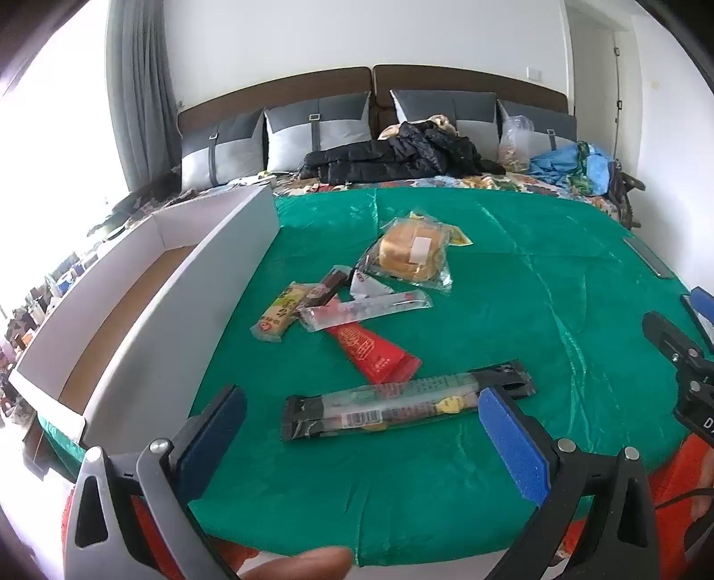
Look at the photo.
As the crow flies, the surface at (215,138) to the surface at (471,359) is 163.2 centimetres.
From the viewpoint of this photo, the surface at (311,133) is 114.5 centimetres away.
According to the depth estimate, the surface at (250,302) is 34.3 centimetres from the camera.
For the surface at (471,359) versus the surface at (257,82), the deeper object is the surface at (257,82).
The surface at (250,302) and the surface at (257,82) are 159.8 centimetres apart.
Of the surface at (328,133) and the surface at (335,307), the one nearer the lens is the surface at (335,307).
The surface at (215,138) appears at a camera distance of 116.3 centimetres.
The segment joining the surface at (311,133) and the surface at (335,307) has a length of 125.2 centimetres.
